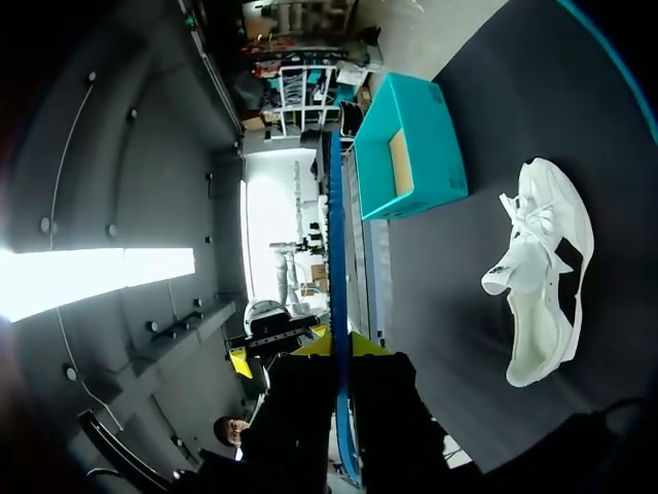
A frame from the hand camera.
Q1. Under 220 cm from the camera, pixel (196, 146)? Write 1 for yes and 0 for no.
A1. 0

